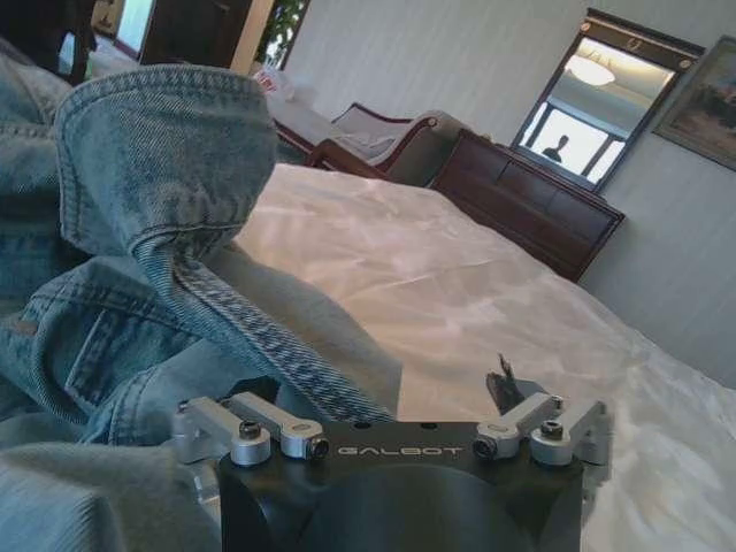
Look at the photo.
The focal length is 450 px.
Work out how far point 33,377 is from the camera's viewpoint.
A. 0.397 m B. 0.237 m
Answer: B
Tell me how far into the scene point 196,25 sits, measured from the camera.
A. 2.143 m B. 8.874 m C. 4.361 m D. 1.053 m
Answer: C
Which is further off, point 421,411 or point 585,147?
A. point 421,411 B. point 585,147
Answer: B
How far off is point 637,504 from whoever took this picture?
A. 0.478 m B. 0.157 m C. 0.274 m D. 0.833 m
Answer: A
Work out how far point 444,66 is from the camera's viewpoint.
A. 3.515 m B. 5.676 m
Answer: A
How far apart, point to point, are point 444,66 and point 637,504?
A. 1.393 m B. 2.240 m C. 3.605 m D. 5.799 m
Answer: C
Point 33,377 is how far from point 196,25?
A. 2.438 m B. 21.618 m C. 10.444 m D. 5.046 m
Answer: D
